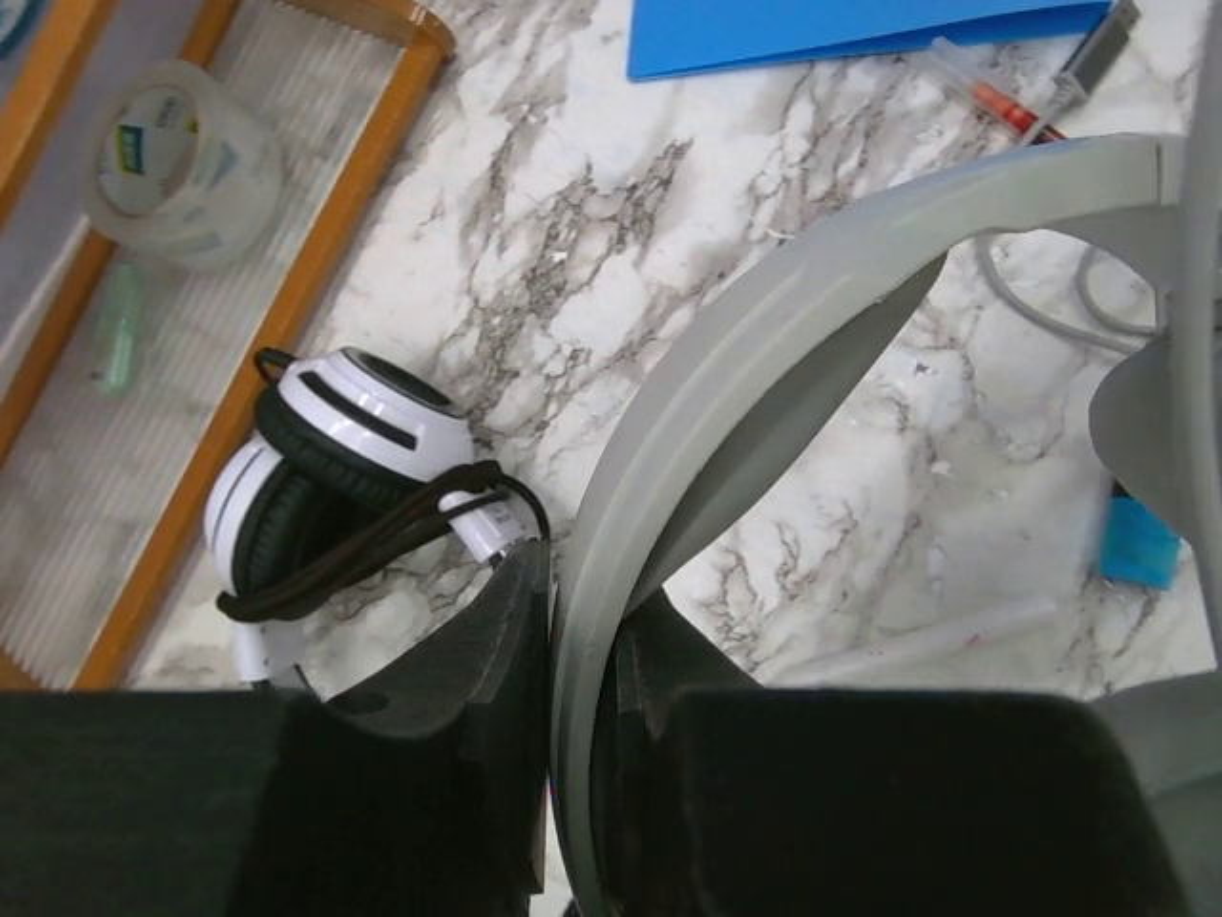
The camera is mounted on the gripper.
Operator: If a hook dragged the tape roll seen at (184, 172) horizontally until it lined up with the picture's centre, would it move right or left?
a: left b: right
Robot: b: right
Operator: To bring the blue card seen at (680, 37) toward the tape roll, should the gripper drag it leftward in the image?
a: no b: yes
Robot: b: yes
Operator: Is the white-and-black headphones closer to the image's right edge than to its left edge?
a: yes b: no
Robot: b: no
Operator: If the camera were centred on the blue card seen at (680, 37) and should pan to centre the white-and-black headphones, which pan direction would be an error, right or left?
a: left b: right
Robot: b: right
